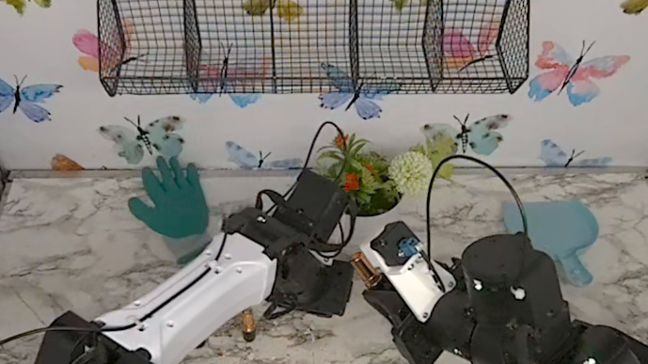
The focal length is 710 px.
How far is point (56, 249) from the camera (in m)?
1.145
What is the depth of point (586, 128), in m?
1.187
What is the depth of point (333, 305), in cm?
82.7
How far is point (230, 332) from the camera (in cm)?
102.9
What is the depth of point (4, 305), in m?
1.077
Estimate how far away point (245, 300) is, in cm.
65.1
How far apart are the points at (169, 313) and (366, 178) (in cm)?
47.3
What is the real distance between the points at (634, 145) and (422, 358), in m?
0.778
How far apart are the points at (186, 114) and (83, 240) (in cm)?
26.8
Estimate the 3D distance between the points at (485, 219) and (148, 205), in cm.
56.2
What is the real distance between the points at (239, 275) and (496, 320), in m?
0.221
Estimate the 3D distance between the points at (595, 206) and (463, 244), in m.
0.245
